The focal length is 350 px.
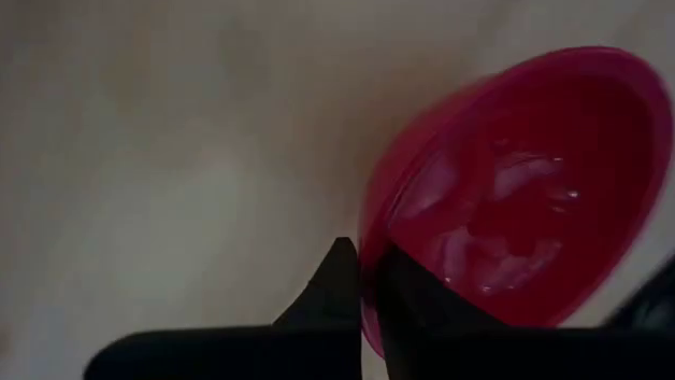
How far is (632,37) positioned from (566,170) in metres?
0.068

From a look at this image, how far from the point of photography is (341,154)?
14.2 centimetres

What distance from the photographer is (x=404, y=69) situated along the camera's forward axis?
0.438 ft

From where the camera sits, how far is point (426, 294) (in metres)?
0.068

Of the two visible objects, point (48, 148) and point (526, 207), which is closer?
point (48, 148)

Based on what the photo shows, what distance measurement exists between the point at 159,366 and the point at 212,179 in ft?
0.350

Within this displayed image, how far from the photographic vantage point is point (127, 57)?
0.114 metres

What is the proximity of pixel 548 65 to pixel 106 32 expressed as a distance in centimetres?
14.2

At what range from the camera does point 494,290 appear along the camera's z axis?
148mm

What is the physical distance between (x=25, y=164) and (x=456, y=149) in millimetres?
151

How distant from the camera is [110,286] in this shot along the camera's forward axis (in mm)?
145

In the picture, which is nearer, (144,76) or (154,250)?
(144,76)

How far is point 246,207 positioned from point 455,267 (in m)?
0.089

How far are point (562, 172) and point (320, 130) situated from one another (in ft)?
0.324

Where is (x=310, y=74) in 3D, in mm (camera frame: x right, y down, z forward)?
(-10, -42, 127)

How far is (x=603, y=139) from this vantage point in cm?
13.1

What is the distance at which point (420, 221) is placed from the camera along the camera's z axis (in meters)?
0.133

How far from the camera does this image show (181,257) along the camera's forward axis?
0.146 meters

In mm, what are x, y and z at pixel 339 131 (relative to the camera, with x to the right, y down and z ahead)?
(1, -23, 138)

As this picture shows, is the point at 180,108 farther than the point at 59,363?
No

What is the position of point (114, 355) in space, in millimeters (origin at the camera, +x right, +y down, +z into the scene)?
(-23, 17, 35)
